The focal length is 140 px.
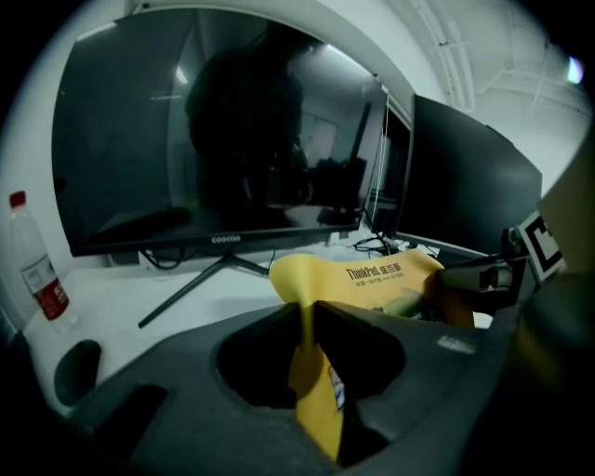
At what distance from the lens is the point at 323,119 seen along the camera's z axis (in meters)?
0.186

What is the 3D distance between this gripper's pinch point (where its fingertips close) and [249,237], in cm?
15.1

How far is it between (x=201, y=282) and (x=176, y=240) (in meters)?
0.104

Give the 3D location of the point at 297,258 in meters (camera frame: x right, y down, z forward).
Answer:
(-0.002, 0.020, 0.128)

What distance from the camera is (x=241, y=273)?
288mm

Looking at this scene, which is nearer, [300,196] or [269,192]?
[269,192]

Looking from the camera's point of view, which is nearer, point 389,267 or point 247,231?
point 389,267

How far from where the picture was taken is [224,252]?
288 mm

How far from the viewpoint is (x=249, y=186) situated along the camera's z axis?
0.615ft

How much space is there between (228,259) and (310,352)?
24.9cm

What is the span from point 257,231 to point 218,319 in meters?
0.154

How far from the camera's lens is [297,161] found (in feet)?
0.666

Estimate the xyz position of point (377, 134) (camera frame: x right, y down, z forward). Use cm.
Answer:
(17.3, -22.6, 24.5)

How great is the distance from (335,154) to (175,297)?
0.373m

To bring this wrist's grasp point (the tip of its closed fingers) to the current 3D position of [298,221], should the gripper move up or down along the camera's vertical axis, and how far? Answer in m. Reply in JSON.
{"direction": "up", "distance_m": 0.081}

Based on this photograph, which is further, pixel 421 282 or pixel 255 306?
pixel 255 306

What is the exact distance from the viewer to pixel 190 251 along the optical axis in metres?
0.264

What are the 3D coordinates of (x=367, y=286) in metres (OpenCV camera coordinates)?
(0.076, 0.056, 0.143)

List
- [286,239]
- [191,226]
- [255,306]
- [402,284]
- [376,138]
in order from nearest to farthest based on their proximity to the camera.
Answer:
[402,284] → [191,226] → [255,306] → [376,138] → [286,239]

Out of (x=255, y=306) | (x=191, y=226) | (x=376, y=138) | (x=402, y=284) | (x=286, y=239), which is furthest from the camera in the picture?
(x=286, y=239)

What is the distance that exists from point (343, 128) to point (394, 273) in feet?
0.818

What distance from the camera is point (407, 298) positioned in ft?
0.459

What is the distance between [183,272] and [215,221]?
176 mm

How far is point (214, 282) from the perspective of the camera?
0.817 ft

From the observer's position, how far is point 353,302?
13.2 cm

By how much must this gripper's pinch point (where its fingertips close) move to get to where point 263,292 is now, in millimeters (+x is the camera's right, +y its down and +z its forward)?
(-75, 51, 138)

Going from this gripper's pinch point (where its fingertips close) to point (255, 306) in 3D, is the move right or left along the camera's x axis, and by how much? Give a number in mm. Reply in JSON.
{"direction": "left", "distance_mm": 82}
